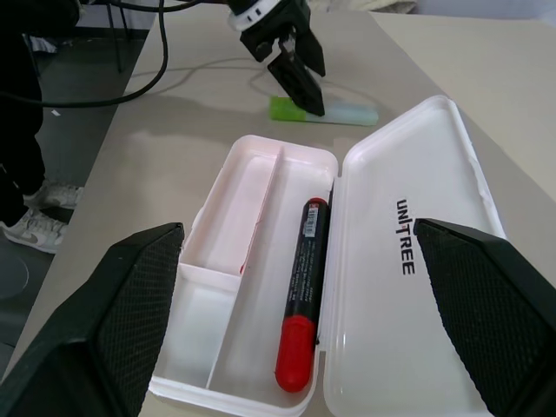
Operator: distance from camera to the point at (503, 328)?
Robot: 6.5 centimeters
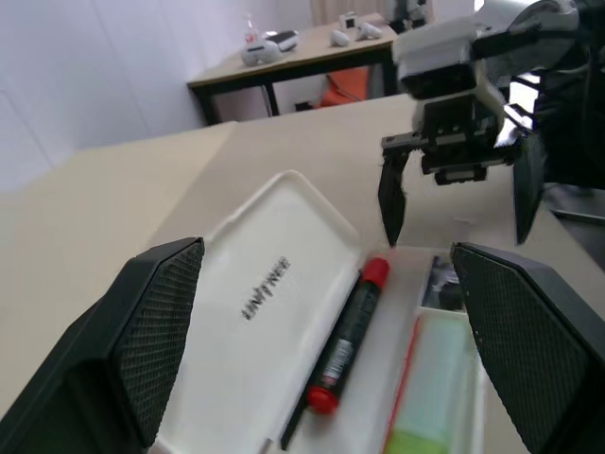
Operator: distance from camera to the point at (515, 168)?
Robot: 24.7 centimeters
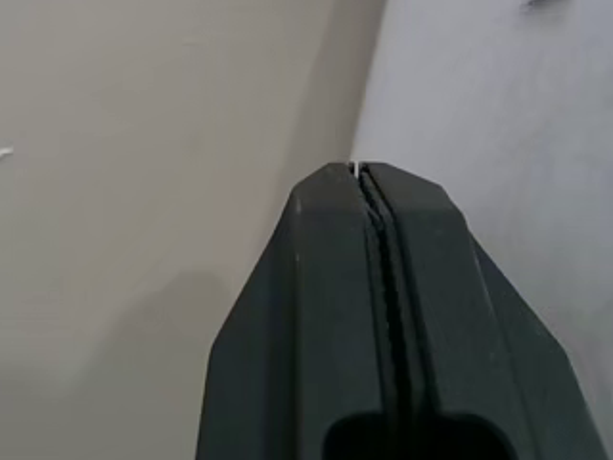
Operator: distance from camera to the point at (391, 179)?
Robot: 8.3 centimeters
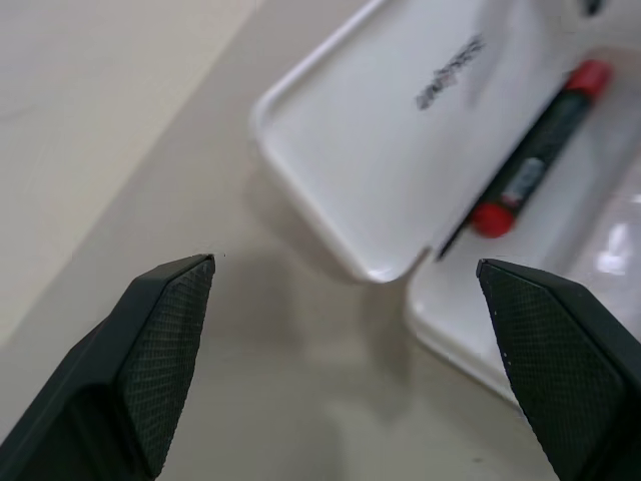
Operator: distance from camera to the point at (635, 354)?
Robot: 6.0 centimeters
